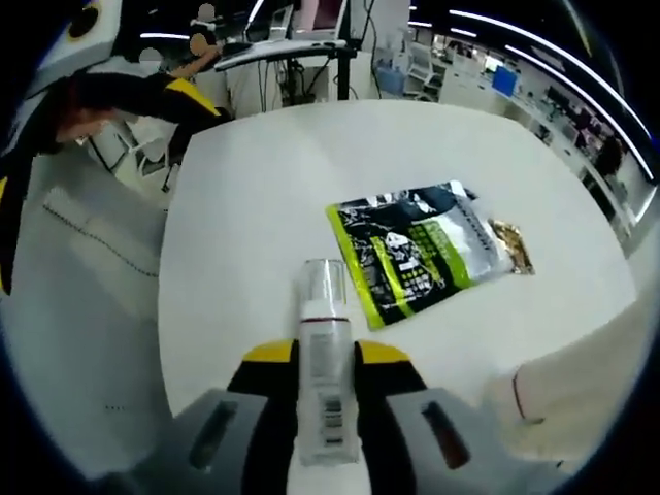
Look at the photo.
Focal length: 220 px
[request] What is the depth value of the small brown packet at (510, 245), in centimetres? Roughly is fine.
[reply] 17cm
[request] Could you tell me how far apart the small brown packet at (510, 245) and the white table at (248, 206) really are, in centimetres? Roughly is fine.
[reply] 28cm
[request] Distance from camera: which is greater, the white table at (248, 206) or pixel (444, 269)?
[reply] the white table at (248, 206)
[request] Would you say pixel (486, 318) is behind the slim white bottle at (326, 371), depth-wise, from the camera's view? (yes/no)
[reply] yes
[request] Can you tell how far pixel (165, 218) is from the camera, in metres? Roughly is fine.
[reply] 0.20m
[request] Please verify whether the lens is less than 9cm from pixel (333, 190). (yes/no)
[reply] no
